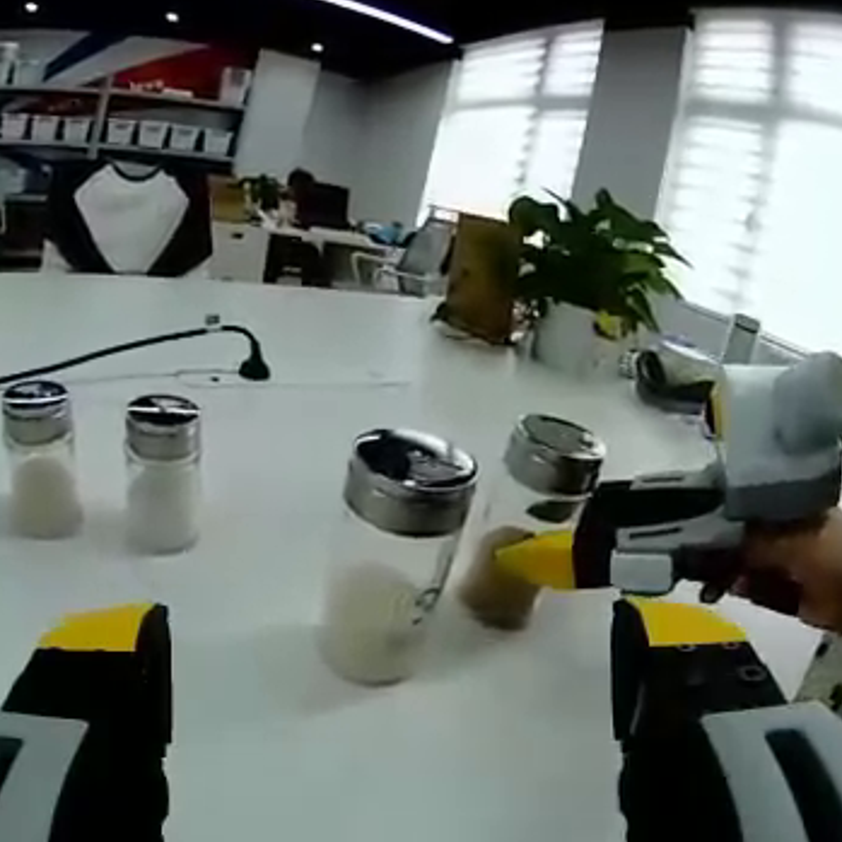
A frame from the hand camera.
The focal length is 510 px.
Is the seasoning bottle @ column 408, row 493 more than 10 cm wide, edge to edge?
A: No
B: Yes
A
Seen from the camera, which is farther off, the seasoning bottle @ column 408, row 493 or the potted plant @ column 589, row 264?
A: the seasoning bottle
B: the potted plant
B
